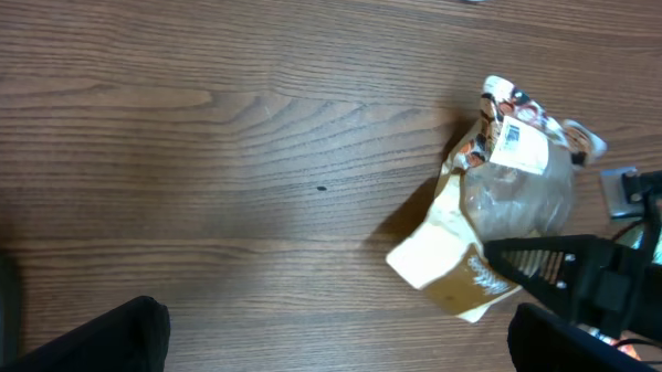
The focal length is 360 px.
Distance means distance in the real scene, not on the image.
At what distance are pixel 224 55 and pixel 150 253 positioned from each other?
17.4cm

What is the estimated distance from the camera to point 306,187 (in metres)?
0.32

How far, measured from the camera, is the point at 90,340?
0.07 metres

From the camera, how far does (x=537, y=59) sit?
0.36m

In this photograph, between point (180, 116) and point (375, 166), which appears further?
point (375, 166)

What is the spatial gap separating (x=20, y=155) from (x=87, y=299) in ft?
0.40

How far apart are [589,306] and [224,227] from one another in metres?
0.29

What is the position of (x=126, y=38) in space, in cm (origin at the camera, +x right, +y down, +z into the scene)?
(-16.1, -11.6, 28.4)

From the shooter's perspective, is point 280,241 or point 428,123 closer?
point 280,241

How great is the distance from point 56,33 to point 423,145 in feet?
1.03

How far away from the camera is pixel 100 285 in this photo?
0.937 feet

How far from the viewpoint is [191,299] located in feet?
0.99

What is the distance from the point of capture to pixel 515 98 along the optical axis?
298 mm

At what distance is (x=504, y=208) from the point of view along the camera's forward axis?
1.014 ft

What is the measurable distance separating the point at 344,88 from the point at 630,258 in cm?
25.3

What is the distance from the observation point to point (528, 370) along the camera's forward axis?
8.6cm

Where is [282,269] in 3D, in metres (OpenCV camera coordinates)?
(-0.043, 0.074, 0.316)

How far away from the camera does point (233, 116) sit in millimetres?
303

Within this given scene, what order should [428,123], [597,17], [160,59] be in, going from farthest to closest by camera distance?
[597,17] → [428,123] → [160,59]

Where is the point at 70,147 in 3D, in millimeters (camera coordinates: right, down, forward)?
(-201, -30, 278)

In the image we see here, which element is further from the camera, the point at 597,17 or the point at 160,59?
the point at 597,17

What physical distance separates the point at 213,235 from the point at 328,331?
0.445 feet

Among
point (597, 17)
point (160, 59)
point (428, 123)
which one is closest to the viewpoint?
point (160, 59)
